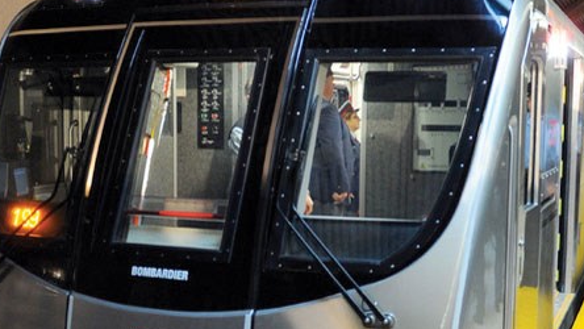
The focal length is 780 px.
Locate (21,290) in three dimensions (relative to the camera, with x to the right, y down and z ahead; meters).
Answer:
(-1.00, 0.46, 2.86)

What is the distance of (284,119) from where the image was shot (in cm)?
273

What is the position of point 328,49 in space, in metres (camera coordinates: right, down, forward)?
(0.13, -0.41, 2.77)

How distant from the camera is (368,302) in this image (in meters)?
2.49

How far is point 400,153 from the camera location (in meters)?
3.00

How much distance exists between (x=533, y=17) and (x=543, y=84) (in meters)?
0.68

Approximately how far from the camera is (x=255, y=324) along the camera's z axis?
8.44 feet

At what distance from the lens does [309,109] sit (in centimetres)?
276

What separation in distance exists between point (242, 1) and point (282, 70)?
34 centimetres

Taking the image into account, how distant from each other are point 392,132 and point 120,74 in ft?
3.50

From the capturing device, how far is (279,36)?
111 inches

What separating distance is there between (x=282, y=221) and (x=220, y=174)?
0.51 metres

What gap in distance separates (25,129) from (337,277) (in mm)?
1535

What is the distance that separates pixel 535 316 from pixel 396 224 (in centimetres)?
128

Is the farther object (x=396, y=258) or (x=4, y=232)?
(x=4, y=232)

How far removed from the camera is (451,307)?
2.49m

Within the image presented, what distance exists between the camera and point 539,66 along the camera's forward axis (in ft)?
11.1

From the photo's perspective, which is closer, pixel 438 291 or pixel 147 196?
pixel 438 291

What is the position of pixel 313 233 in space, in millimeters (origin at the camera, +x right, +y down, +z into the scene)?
(73, 231, 2616)

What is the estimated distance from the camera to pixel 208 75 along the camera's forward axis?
313 centimetres
